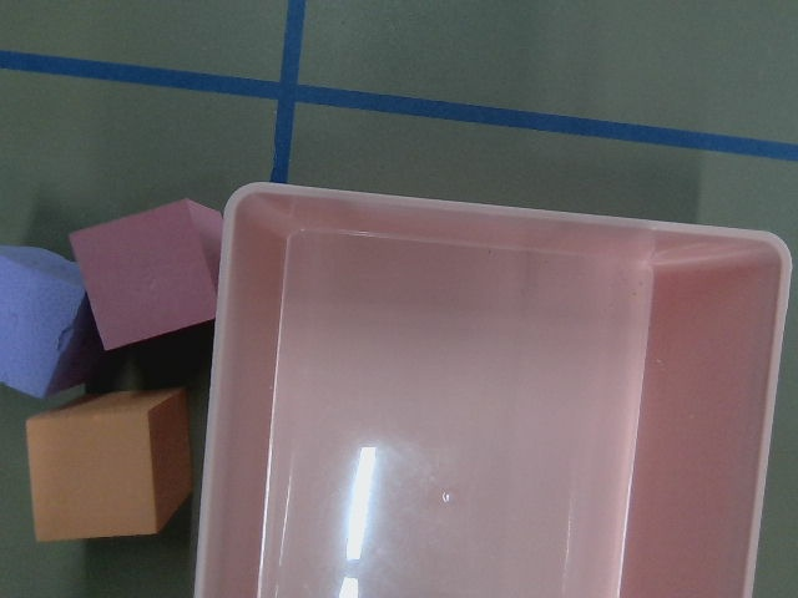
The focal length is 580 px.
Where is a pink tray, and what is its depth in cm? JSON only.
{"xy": [499, 412], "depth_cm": 35.1}
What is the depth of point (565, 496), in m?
0.35
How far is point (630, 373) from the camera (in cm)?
35.4
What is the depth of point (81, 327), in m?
0.29
